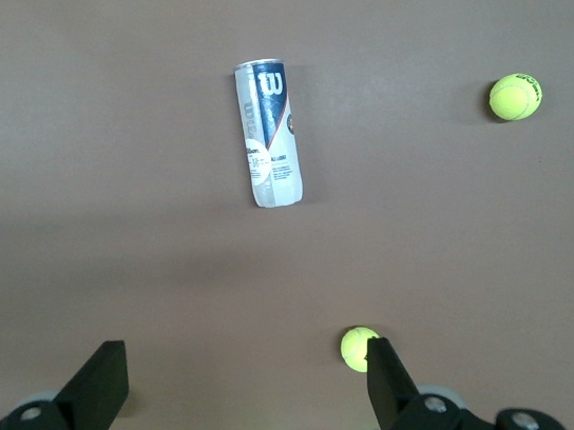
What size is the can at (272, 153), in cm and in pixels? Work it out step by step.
Real span ≈ 20.5 cm
Endpoints: (258, 61), (280, 205)
Apparent span = √((280 - 258)² + (205 - 61)²) = 146 px
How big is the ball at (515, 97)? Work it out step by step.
Real span ≈ 6.5 cm
Endpoints: (515, 74), (515, 119)
Apparent span = 119 - 74 = 45 px
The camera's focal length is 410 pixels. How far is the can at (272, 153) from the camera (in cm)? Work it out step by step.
Distance from the camera = focal length × real span / apparent span = 410 × 20.5 / 146 = 57.6 cm
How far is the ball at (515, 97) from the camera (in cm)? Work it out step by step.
Distance from the camera = focal length × real span / apparent span = 410 × 6.5 / 45 = 59.2 cm
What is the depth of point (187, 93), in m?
0.642
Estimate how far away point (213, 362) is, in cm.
71.2
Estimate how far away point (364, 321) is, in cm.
69.2
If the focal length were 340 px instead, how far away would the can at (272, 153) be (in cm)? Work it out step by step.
Distance from the camera = focal length × real span / apparent span = 340 × 20.5 / 146 = 47.7 cm
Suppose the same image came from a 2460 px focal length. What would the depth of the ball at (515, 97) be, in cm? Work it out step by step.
Distance from the camera = focal length × real span / apparent span = 2460 × 6.5 / 45 = 355.3 cm
